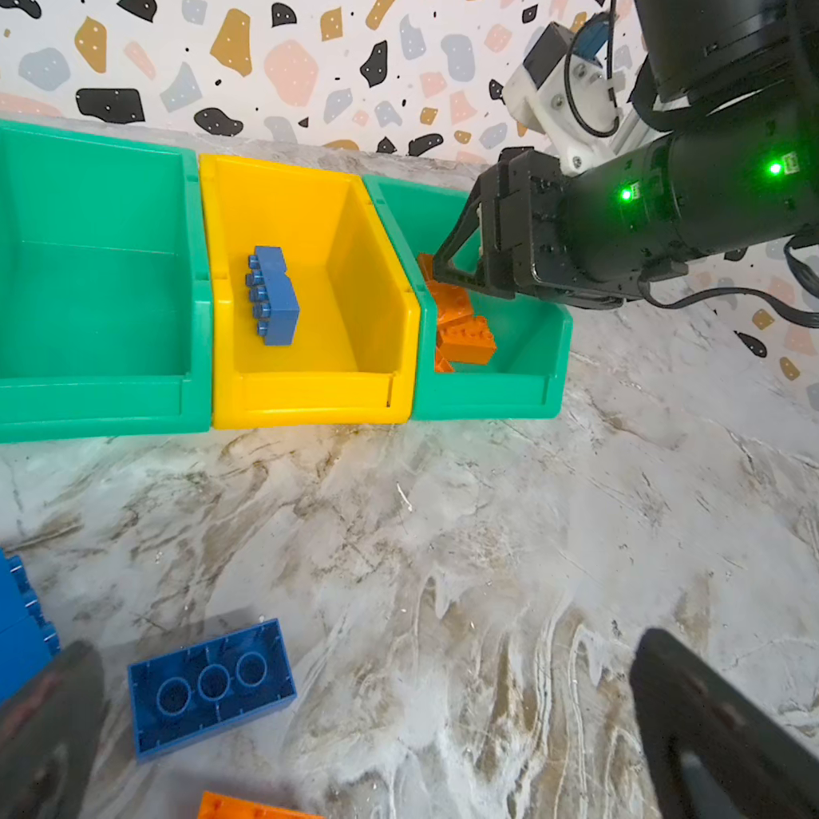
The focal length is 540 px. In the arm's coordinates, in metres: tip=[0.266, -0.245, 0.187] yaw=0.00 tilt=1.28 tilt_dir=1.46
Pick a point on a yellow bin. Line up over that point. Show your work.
Yellow bin: at (314, 401)
Where the gripper would land: (226, 814)
Error right in the image ≈ 0.014 m
Error up in the image ≈ 0.169 m
Image right, in the arm's axes = (cos(yaw), sin(yaw)) = (cos(0.00), sin(0.00)) = (1.000, 0.000)
Image up, in the arm's axes = (-sin(yaw), cos(yaw)) = (0.000, 1.000)
Move = error right * image right + error up * image up = 0.014 * (1.000, 0.000) + 0.169 * (0.000, 1.000) = (0.014, 0.169) m
New position = tip + move = (0.266, -0.245) + (0.014, 0.169) = (0.280, -0.076) m
Distance to move = sqrt(0.014^2 + 0.169^2) = 0.170 m
Lined up to begin with (within 0.02 m)? 0.170 >= 0.02, so no
